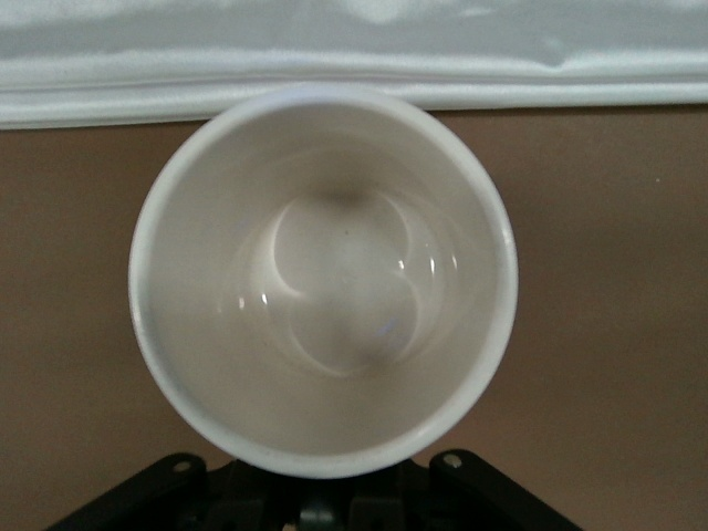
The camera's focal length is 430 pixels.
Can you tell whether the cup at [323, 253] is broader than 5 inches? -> No
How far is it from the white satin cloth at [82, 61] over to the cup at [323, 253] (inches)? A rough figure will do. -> ~7 inches
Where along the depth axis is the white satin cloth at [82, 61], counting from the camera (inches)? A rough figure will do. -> ~9 inches
